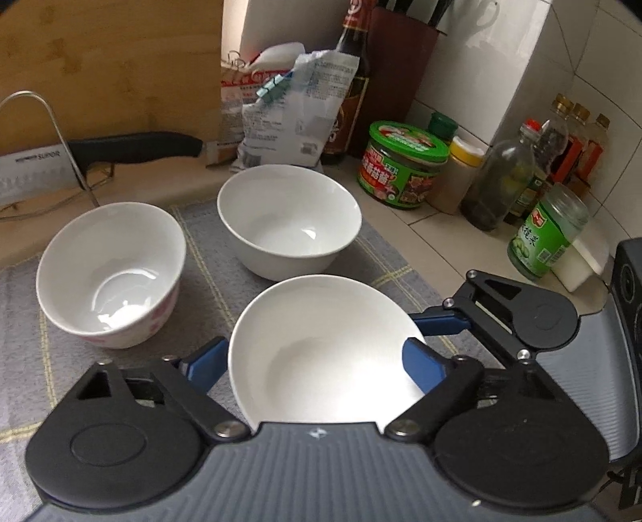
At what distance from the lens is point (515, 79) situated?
266 millimetres

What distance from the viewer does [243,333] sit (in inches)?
5.49

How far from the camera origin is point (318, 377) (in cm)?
16.1

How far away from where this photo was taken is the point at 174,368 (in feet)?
0.28

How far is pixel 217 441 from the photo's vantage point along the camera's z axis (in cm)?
5.6

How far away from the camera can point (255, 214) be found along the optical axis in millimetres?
251

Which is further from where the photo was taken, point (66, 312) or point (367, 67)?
point (367, 67)

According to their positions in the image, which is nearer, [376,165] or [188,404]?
[188,404]

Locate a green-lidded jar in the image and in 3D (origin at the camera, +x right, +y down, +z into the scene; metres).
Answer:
[406, 169], at (0.100, -0.112, 0.313)

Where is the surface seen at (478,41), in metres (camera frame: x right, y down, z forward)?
(0.226, -0.319, 0.277)

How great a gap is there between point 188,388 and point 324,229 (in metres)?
0.20

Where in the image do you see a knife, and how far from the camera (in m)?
[132, 146], 0.206 m

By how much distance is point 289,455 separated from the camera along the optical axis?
52mm

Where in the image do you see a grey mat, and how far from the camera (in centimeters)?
[209, 281], 22.2 centimeters

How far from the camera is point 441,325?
0.17 m

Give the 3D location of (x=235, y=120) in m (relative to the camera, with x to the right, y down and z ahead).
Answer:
(-0.098, -0.173, 0.306)

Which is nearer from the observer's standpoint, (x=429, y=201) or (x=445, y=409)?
(x=445, y=409)

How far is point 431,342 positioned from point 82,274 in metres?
0.28

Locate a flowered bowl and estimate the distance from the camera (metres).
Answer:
[108, 278], 0.190 metres

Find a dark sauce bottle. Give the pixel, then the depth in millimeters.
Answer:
[356,82], 301 millimeters

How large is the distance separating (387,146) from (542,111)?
0.29 metres

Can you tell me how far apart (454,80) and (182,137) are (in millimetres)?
379
